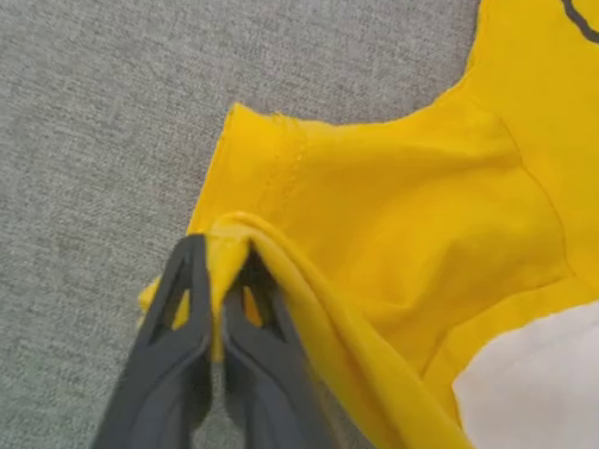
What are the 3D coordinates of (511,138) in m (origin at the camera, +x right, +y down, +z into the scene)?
(0.061, -0.025, 0.176)

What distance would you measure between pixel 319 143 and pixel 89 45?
0.220 feet

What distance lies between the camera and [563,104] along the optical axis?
7.49 inches

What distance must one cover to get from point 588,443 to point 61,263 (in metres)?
0.138

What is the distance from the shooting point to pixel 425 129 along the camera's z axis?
0.165 metres

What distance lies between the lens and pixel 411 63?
0.180m

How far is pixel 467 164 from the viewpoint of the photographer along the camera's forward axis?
16.5cm

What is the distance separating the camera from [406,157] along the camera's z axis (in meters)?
0.156

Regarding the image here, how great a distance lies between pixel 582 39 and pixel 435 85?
0.063 meters

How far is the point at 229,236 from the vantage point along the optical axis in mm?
93

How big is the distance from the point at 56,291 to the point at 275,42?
91 millimetres

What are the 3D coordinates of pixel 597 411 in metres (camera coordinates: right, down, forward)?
(0.075, 0.047, 0.163)

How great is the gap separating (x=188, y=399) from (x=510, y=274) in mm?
115

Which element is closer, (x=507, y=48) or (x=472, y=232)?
(x=472, y=232)

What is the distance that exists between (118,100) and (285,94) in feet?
0.151

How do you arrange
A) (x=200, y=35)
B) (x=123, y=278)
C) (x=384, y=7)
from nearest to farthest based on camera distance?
(x=123, y=278) < (x=200, y=35) < (x=384, y=7)

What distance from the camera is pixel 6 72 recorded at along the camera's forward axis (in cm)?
14.1

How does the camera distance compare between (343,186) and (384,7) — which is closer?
(343,186)

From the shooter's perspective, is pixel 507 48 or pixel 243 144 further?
pixel 507 48

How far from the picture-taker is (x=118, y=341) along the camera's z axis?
0.451 ft

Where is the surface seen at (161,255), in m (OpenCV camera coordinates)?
(-0.034, 0.008, 0.144)

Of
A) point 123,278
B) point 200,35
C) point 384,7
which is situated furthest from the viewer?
point 384,7

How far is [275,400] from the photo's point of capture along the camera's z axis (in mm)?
70
